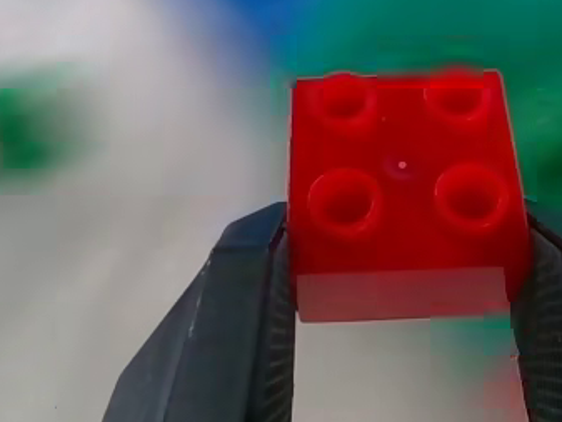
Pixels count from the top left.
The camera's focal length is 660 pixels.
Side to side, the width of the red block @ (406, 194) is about 31 mm.
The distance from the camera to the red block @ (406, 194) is 88 mm.
